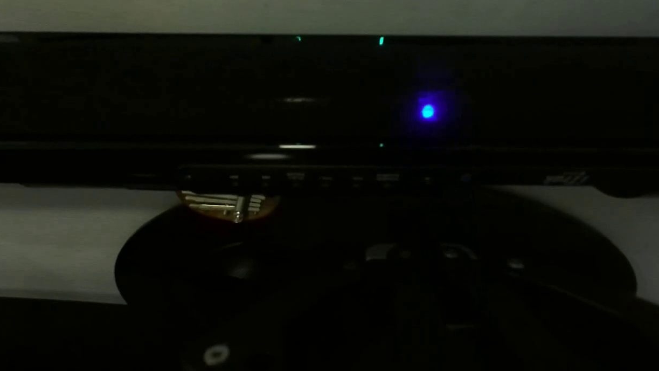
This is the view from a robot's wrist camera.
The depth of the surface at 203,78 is eighteen centimetres.
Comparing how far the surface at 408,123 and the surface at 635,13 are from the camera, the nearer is the surface at 408,123.
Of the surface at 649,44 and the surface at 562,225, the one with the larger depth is the surface at 562,225.
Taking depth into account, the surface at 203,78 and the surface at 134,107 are three centimetres apart.
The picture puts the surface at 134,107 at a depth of seventeen centimetres.
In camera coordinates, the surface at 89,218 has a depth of thirty centimetres.
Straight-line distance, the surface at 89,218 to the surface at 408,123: twenty-five centimetres.
